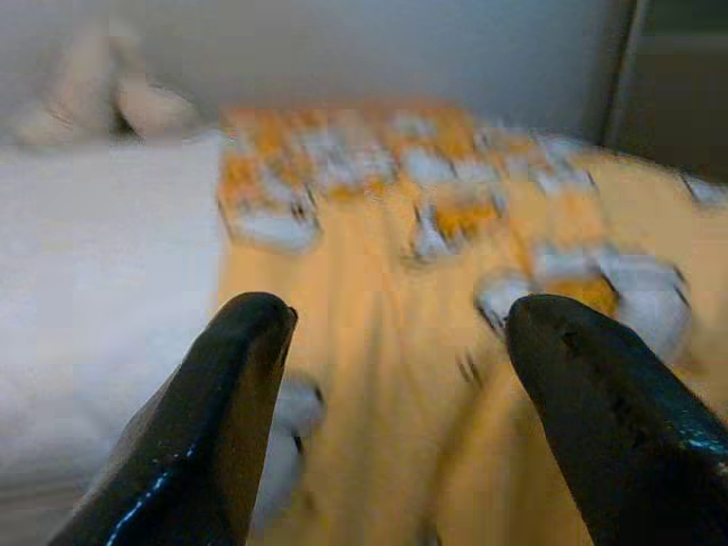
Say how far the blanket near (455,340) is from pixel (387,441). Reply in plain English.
Just about 11.7 cm.

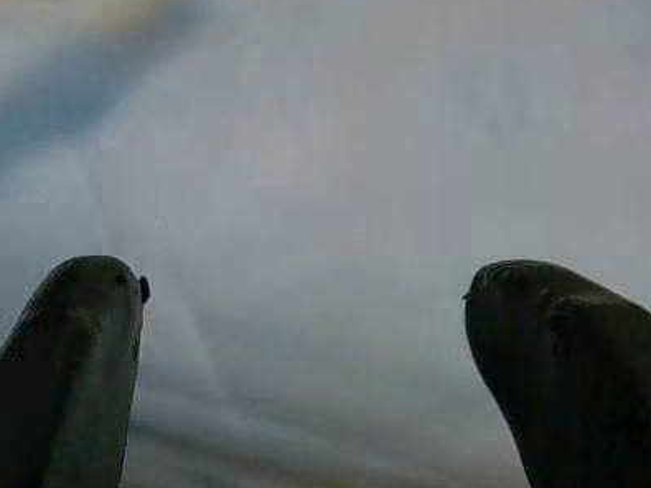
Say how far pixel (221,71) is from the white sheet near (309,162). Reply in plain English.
Just about 8.6 cm.

